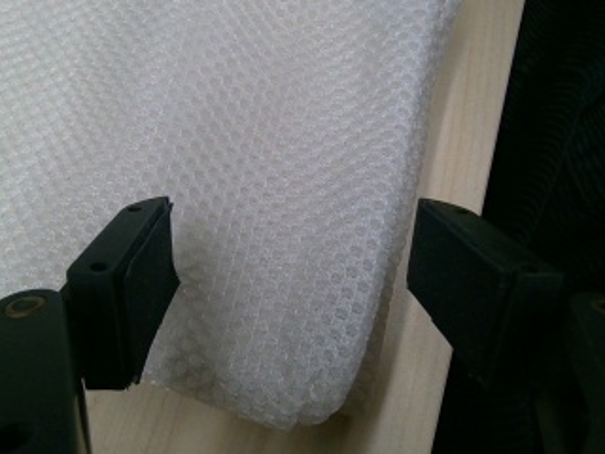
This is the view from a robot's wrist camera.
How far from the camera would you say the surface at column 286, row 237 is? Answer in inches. about 4.5 in
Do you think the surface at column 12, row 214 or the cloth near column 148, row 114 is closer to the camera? the surface at column 12, row 214
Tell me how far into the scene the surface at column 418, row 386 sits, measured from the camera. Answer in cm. about 12.9 cm
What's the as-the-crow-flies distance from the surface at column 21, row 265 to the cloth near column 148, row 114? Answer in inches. about 2.5 in
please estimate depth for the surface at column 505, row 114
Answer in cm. about 16.0 cm
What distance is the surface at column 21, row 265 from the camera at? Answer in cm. about 10.7 cm
